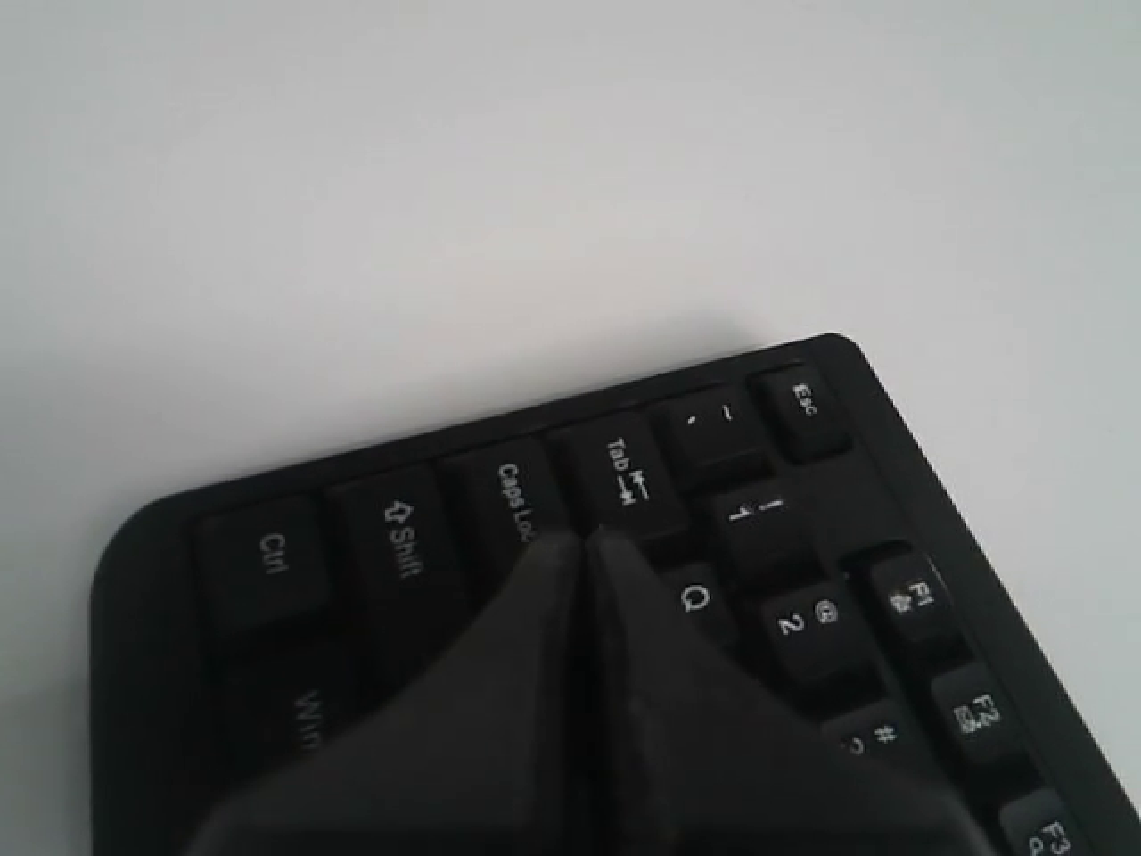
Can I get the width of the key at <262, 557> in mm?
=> About 17 millimetres.
